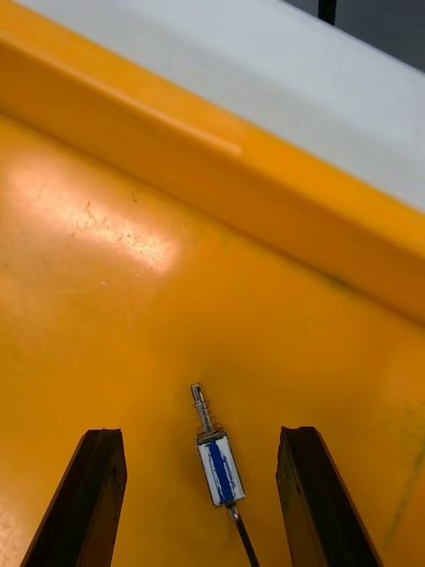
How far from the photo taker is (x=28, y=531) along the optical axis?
0.164 meters

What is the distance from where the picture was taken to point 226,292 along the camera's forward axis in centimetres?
18.5

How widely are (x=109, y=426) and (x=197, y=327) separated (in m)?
0.066

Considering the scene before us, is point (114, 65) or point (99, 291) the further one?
point (99, 291)

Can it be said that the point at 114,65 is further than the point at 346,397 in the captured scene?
No

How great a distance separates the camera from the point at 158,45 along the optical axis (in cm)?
20.3

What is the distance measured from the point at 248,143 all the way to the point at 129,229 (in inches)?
3.30

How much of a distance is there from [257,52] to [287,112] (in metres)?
0.043

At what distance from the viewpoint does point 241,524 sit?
6.62 inches

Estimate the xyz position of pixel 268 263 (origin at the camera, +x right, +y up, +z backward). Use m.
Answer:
(0.035, 0.006, -0.189)

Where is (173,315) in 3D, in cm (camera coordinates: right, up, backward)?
(-1.6, -2.1, -18.1)

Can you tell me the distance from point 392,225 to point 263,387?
0.332 ft

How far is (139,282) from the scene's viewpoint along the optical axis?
181 mm

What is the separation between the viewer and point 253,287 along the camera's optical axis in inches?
7.36

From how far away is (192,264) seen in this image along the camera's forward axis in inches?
7.29

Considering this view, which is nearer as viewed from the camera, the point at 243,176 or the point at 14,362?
the point at 243,176

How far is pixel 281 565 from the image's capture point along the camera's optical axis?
0.172 metres

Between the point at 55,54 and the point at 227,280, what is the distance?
0.122m

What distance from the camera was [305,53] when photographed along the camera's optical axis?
0.213 m

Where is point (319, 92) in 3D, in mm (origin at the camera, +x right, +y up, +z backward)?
(70, 111, -210)

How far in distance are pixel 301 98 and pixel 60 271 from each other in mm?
171
